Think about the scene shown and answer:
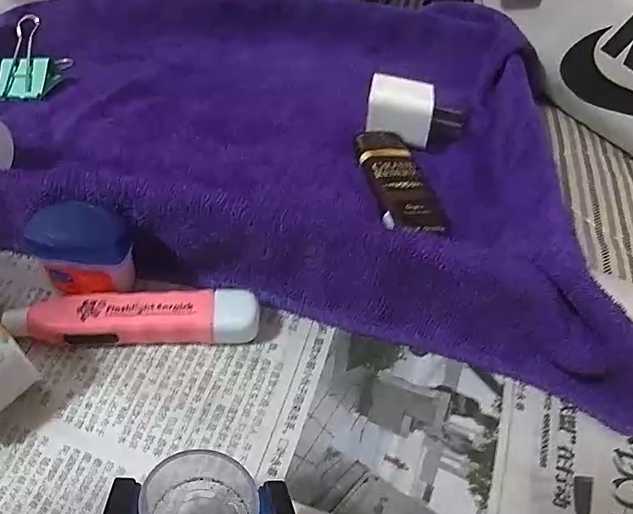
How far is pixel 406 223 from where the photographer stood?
0.19 meters

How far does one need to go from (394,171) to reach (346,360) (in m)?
0.08

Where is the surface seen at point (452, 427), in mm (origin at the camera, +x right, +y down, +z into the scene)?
(43, 50, 151)

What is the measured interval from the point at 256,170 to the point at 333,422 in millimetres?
116

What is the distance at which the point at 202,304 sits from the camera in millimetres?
162

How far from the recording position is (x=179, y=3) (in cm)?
30.7

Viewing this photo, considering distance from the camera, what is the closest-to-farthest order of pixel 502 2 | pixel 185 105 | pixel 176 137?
1. pixel 176 137
2. pixel 185 105
3. pixel 502 2

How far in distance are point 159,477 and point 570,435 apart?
12.8 centimetres

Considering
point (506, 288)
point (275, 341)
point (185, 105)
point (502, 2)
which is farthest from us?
point (502, 2)

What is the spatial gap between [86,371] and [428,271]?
4.39 inches

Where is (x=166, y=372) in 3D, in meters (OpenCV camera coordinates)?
(-0.047, 0.036, 0.157)

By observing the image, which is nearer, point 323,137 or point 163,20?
point 323,137

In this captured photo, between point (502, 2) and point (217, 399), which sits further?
point (502, 2)

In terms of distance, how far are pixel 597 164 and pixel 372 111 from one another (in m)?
0.14

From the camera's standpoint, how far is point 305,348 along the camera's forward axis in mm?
168

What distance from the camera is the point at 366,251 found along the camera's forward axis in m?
0.15

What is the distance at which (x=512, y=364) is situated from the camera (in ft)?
0.52

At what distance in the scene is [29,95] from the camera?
266mm

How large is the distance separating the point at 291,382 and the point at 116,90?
20.3 centimetres

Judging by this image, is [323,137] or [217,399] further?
[323,137]

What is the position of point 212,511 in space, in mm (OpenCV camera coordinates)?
(-23, 59, 110)

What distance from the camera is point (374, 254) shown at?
0.15 meters

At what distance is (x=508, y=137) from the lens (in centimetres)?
22.5
